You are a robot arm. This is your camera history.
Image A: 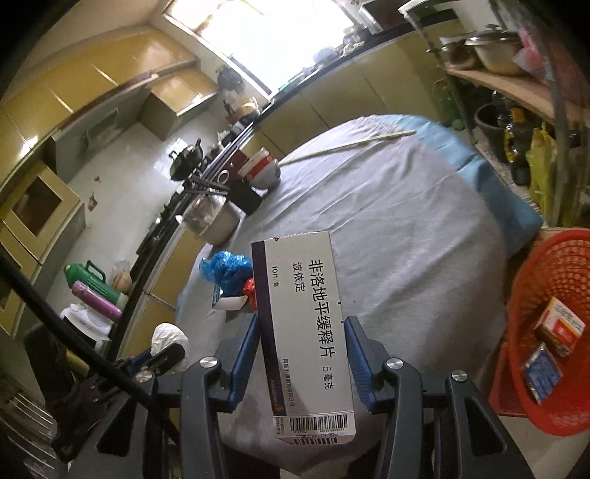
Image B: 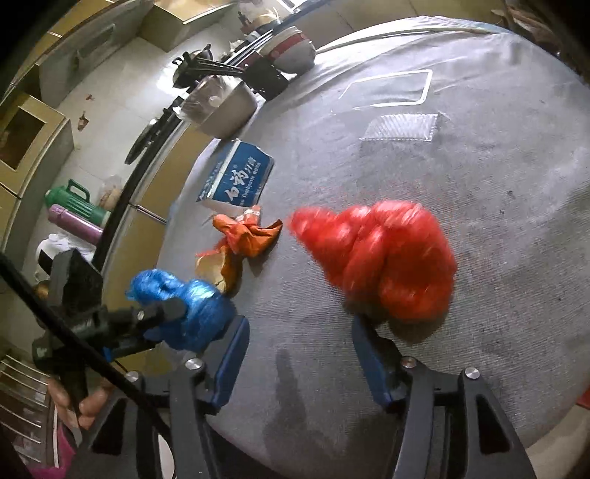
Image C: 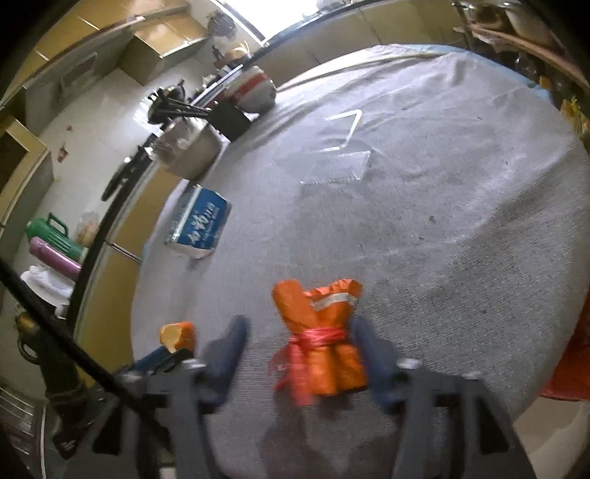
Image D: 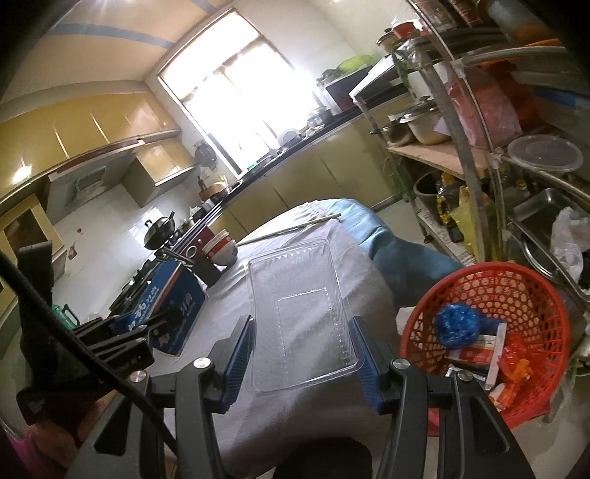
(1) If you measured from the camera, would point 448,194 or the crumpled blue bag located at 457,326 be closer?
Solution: The crumpled blue bag located at 457,326
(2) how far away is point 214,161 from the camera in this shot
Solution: Approx. 209.3 cm
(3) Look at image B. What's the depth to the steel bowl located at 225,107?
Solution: Approx. 40.4 cm
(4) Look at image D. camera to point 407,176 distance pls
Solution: Approx. 100.0 cm
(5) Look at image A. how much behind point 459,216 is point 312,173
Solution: Approx. 34.6 cm
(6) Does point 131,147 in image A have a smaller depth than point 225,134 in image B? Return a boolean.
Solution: False
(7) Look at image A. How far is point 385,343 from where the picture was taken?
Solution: Approx. 19.7 cm
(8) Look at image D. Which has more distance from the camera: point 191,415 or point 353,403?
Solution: Point 353,403
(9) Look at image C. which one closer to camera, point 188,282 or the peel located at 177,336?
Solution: The peel located at 177,336
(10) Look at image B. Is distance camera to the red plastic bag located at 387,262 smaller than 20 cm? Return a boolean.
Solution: True
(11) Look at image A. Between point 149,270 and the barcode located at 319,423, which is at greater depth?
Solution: Point 149,270
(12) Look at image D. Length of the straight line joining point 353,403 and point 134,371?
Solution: Approx. 25.4 cm
